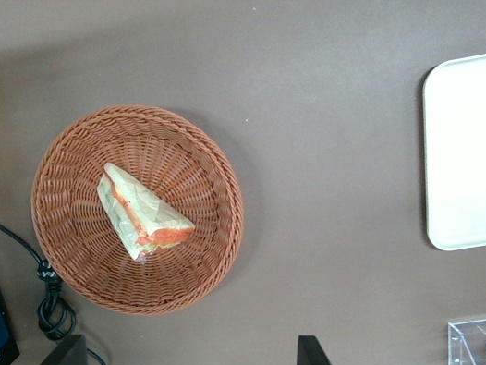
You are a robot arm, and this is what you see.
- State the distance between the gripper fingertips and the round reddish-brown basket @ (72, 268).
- The round reddish-brown basket @ (72, 268) is located 41.5cm from the end effector's fingertips.
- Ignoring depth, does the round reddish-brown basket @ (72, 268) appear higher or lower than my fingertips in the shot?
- The round reddish-brown basket @ (72, 268) is higher in the shot.
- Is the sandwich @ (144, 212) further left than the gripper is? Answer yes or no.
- Yes
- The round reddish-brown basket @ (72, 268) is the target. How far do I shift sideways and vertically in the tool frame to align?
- To line the gripper up with the round reddish-brown basket @ (72, 268) in its own frame, it should move 20.4cm left and 6.8cm down.
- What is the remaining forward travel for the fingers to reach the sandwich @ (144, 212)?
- Projected onto the approach axis, the distance from the fingertips to the sandwich @ (144, 212) comes to 28.3cm.
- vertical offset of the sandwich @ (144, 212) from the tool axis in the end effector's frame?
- Seen from the wrist camera, the sandwich @ (144, 212) sits off the gripper axis vertically, at 2.3cm up.
